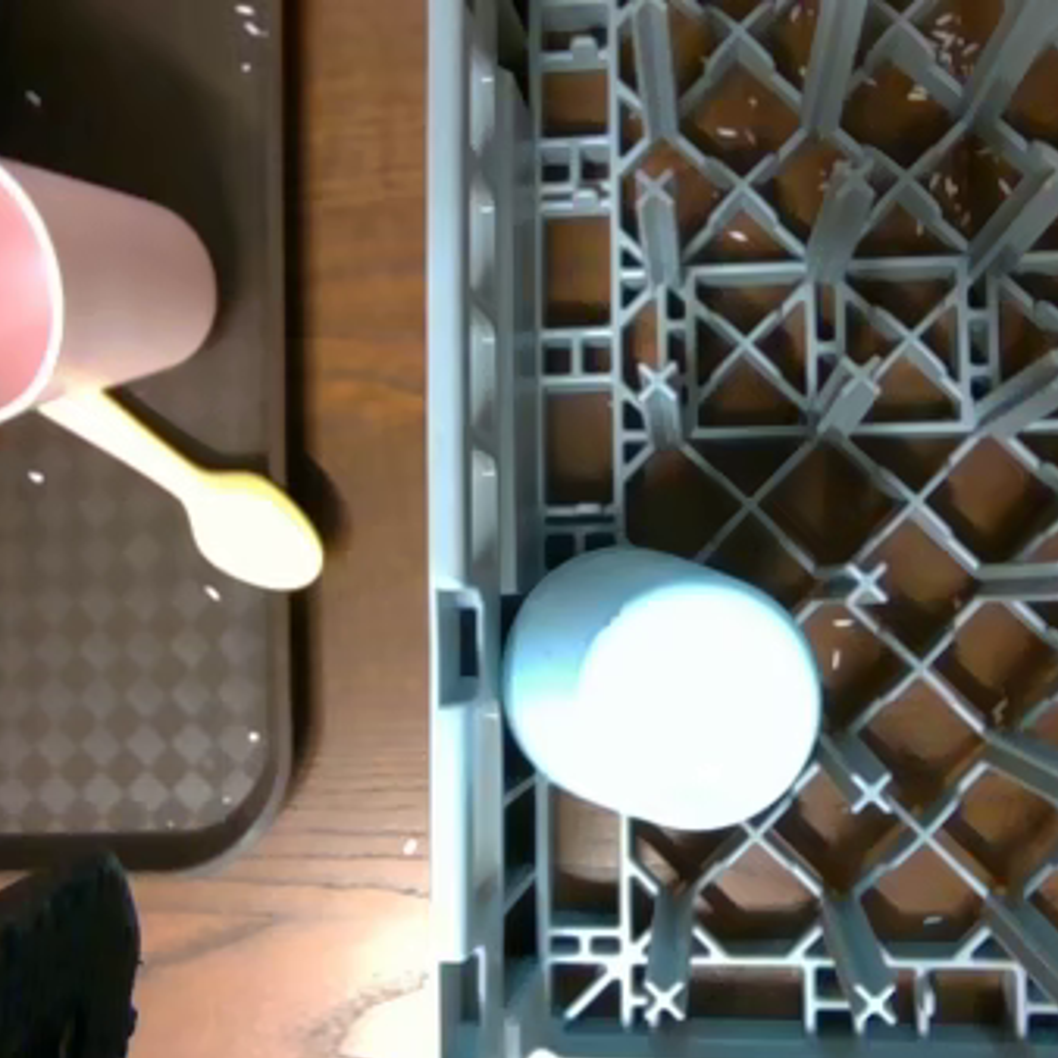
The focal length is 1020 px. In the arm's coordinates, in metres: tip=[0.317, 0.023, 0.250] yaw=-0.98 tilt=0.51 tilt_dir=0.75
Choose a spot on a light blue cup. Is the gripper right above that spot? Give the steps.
Light blue cup: at (662, 671)
Where the gripper would land: (670, 762)
Gap right in the picture: about -0.002 m
Gap up in the picture: about 0.020 m
Picture right, in the arm's axes = (cos(yaw), sin(yaw)) = (cos(-0.98), sin(-0.98)) = (0.557, -0.830)
Picture up, in the arm's axes = (-sin(yaw), cos(yaw)) = (0.830, 0.557)
Move = gap right * picture right + gap up * picture up = -0.002 * (0.557, -0.830) + 0.020 * (0.830, 0.557) = (0.015, 0.013) m
Target = tip + move = (0.317, 0.023) + (0.015, 0.013) = (0.332, 0.036) m
Length of the move = sqrt(0.015^2 + 0.013^2) = 0.01985 m
Lined up (within 0.02 m)? 0.01985 < 0.02, so yes
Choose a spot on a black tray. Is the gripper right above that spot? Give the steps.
Black tray: at (64, 721)
Where the gripper would land: (670, 762)
Gap right in the picture: about -0.228 m
Gap up in the picture: about -0.005 m (measured parallel to the ground, though from here the point appears above the landing spot)
Picture right, in the arm's axes = (cos(yaw), sin(yaw)) = (cos(-0.98), sin(-0.98)) = (0.557, -0.830)
Picture up, in the arm's axes = (-sin(yaw), cos(yaw)) = (0.830, 0.557)
Move = gap right * picture right + gap up * picture up = -0.228 * (0.557, -0.830) + (-0.005) * (0.830, 0.557) = (-0.131, 0.186) m
Target = tip + move = (0.317, 0.023) + (-0.131, 0.186) = (0.186, 0.209) m
Length of the move = sqrt((-0.131)^2 + 0.186^2) = 0.228 m
Lined up (within 0.02 m)? 0.228 >= 0.02, so no
